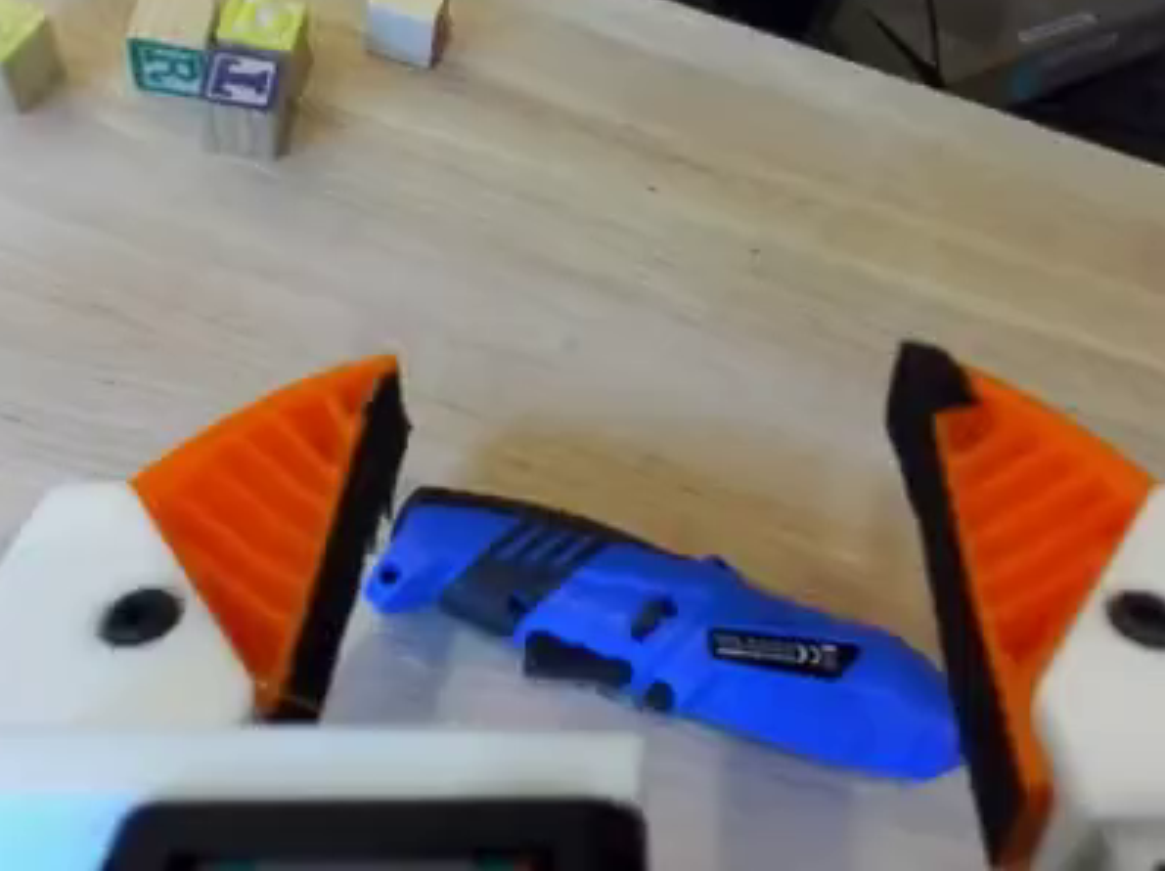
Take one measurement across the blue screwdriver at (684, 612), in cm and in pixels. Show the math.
Physical size ≈ 4.9 cm
Opposite edges: (653, 710), (702, 559)
Size in pixels = sqrt((702 - 653)^2 + (710 - 559)^2) = 159 px
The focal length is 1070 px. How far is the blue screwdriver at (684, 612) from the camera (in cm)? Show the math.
Distance from the camera = focal length * physical size / size in pixels = 1070 * 4.9 / 159 = 33.0 cm
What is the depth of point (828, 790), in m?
0.36
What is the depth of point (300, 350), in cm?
39.3
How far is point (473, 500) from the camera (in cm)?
34.8
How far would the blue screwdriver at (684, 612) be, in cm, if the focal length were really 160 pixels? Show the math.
Distance from the camera = focal length * physical size / size in pixels = 160 * 4.9 / 159 = 4.9 cm
